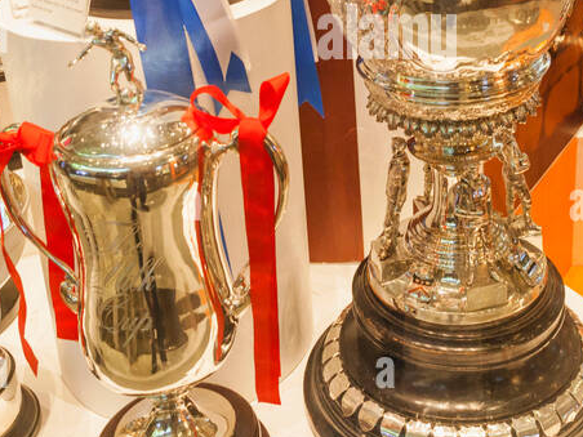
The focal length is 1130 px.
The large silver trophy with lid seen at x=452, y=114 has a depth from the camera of 120.2 centimetres.
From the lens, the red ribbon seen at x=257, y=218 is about 113.1 centimetres away.
